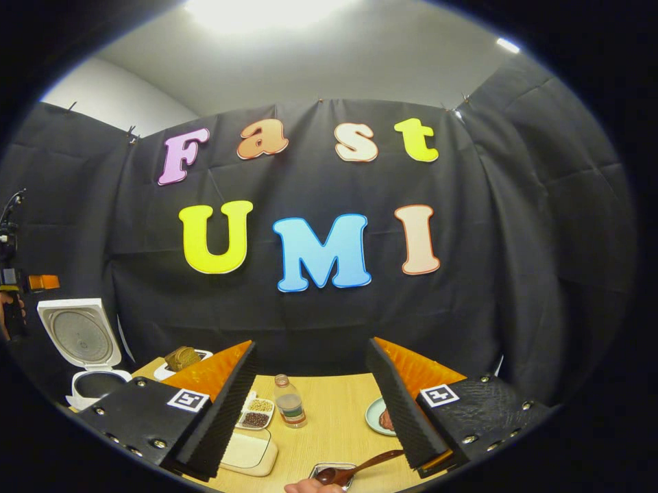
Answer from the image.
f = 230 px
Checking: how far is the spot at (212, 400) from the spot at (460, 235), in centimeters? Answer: 99.5
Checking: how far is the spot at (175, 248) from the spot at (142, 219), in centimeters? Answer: 22.6
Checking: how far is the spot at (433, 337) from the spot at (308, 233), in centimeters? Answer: 70.8
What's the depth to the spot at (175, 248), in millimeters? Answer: 770
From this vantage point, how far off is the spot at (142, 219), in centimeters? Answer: 70.3
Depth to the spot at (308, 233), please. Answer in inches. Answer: 33.1
